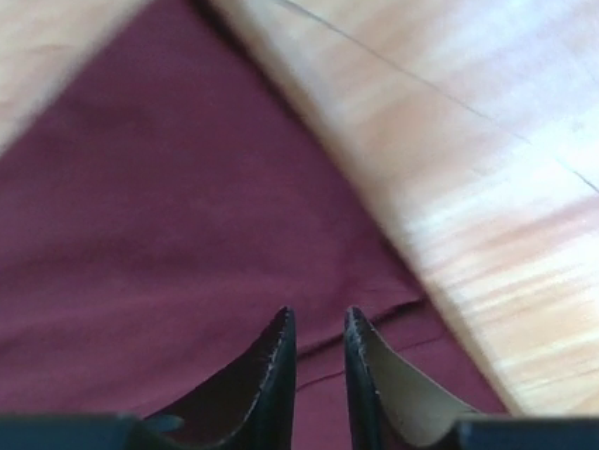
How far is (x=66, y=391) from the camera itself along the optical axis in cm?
23.1

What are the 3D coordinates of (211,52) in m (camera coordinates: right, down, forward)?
(-0.024, -0.048, 0.156)

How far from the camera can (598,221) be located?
0.533ft

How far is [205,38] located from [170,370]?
128 millimetres

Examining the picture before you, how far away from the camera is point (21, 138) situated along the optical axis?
17.8 centimetres

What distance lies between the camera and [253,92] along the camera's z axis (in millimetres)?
160

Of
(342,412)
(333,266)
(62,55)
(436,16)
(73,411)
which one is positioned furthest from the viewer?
(73,411)

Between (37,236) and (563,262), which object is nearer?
(563,262)

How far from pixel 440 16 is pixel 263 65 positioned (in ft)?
0.16

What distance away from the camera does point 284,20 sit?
0.489 feet

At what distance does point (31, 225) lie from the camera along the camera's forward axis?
7.59 inches

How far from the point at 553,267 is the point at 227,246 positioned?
0.354 ft

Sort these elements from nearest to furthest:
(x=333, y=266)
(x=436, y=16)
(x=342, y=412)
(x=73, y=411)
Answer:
(x=436, y=16)
(x=333, y=266)
(x=342, y=412)
(x=73, y=411)

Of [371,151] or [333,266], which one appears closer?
[371,151]

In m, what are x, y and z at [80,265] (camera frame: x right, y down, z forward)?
(-0.078, 0.015, 0.198)

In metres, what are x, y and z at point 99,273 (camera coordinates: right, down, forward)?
(-0.072, 0.018, 0.198)

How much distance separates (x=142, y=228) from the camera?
18.7 cm

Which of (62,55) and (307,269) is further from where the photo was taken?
(307,269)

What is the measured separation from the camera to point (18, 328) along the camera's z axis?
0.22 meters

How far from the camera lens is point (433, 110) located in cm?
15.4

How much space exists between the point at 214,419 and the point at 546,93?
12.5 cm

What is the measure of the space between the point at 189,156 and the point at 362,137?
0.05 metres

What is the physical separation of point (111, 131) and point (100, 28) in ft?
0.10
